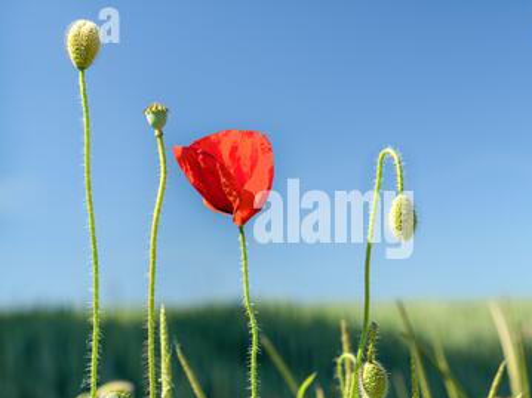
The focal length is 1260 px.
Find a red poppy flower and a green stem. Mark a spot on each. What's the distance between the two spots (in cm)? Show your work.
Red poppy flower: pixel (230, 172), depth ≈ 51.1 cm
Green stem: pixel (94, 268), depth ≈ 49.1 cm
Gap in the image plane ≈ 6.4 cm
Depth gap = 51.1 - 49.1 = 2.0 cm
Total distance = sqrt(gap in the image plane^2 + depth gap^2) = sqrt(6.4^2 + 2.0^2) = 6.7 cm
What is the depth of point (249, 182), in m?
0.510
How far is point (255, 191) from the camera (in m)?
0.508
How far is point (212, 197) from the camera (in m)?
0.509
